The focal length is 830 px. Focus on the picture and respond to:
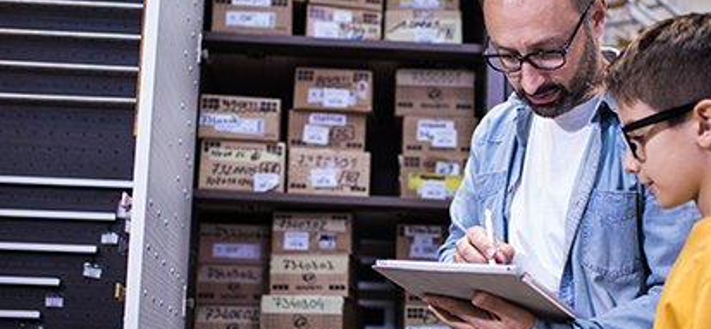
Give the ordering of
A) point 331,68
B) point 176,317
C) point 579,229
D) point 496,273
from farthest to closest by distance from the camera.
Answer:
point 331,68 > point 176,317 > point 579,229 > point 496,273

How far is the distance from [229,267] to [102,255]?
40 cm

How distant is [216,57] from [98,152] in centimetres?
45

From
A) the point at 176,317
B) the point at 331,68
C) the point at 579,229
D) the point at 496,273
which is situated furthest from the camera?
the point at 331,68

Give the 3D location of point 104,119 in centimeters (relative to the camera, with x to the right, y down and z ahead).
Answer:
(-73, -13, 252)

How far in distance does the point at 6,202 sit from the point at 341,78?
1020 millimetres

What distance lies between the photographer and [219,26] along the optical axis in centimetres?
230

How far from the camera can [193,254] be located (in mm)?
2285

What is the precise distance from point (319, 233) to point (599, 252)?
95 centimetres

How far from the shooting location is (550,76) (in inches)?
61.6

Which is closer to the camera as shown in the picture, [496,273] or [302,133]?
[496,273]

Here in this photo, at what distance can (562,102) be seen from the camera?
1.59 m

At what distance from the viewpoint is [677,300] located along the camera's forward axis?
1086mm

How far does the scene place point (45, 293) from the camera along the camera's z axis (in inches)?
95.3

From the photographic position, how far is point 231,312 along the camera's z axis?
2267 millimetres

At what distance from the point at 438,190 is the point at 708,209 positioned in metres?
1.15

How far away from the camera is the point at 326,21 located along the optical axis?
234 cm

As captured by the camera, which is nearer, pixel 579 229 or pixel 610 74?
pixel 610 74

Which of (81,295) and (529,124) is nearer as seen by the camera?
(529,124)

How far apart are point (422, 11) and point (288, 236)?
734 millimetres

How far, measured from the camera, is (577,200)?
1.55m

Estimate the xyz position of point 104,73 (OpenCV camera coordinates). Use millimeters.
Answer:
(-737, -270, 2539)

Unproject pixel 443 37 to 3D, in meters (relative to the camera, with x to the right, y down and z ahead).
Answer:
(0.25, -0.36, 2.33)
